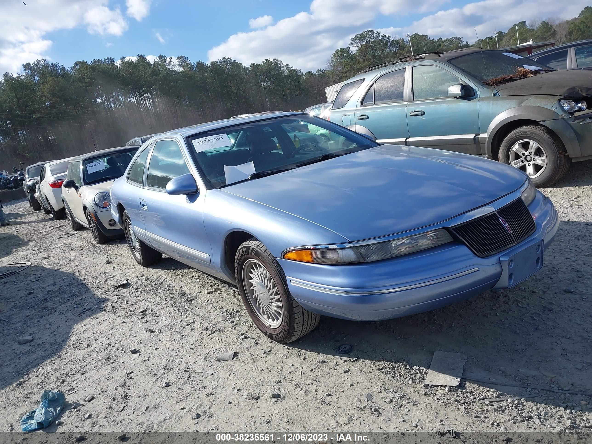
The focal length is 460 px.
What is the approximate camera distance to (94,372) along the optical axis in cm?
338

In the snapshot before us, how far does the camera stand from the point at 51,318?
15.1 feet

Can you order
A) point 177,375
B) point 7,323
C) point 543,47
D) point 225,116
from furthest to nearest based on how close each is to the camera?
point 225,116, point 543,47, point 7,323, point 177,375

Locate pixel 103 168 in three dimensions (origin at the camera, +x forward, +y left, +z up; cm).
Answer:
(823, 343, 96)

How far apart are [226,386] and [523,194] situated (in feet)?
7.54

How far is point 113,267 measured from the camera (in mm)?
6156

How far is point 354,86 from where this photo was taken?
7.74 m

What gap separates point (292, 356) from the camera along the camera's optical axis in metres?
3.13

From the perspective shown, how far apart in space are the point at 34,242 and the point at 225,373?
789cm

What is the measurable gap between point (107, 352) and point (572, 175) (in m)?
5.99

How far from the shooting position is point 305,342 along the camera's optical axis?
3262mm

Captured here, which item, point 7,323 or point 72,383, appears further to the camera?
point 7,323

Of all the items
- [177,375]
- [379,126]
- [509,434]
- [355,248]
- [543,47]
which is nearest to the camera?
[509,434]

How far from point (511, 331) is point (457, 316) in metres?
0.39

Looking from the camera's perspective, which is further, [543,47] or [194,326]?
[543,47]

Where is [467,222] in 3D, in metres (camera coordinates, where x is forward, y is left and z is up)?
(2.63, -0.98, 0.00)

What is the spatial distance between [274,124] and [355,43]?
7060 cm

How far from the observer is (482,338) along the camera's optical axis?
9.57 ft

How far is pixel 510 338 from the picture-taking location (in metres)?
2.87

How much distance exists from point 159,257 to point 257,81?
75.2m

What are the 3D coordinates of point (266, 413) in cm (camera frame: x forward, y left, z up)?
(258, 16, -107)

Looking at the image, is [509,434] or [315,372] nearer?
[509,434]

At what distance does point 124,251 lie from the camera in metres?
6.96
